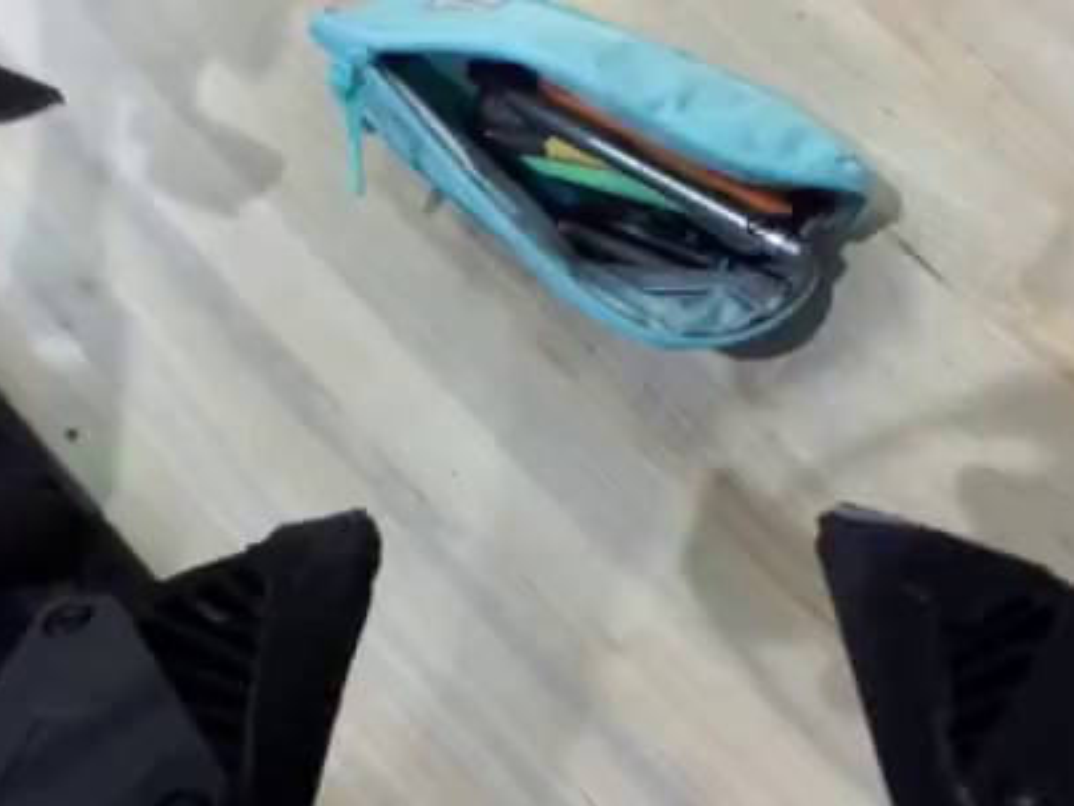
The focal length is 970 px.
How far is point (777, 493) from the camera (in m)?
0.411
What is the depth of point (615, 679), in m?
0.442
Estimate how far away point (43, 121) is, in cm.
53.7
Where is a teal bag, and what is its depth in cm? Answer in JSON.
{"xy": [689, 307], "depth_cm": 35.3}
